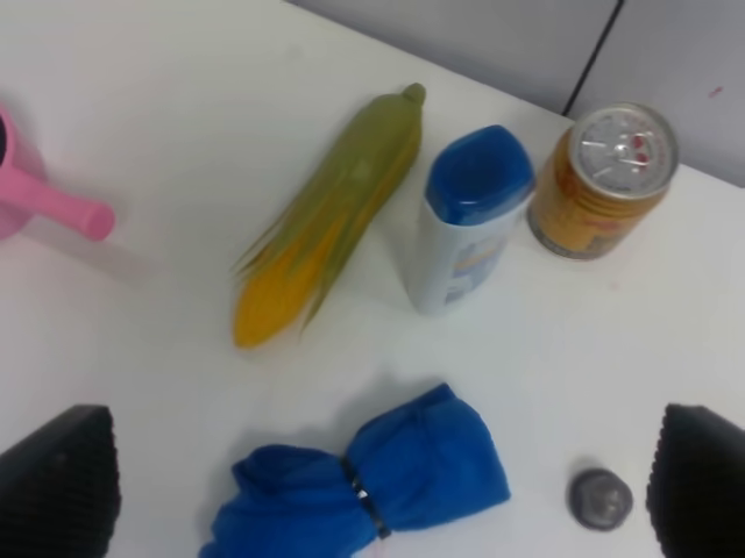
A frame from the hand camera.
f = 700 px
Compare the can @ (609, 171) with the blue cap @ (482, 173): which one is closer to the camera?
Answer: The blue cap is nearer.
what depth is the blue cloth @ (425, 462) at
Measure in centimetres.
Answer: The camera is 35.0 cm from the blue cloth @ (425, 462).
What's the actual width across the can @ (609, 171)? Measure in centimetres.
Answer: About 6.1 cm across.
